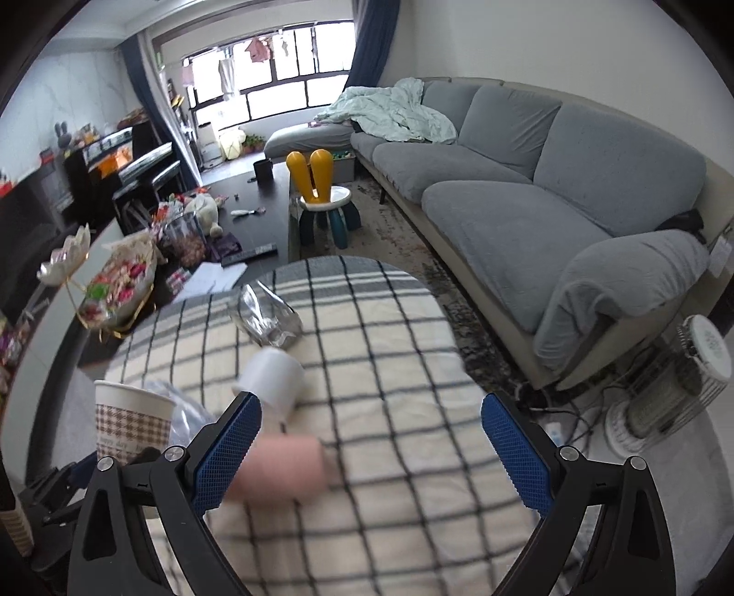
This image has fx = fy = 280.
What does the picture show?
A two-fingered gripper is over a table with a checked cloth, a pink cylinder and cups, in a room with a long grey sofa and a bright window.
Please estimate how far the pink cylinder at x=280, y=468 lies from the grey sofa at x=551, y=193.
approx. 1.30 m
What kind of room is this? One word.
Lounge
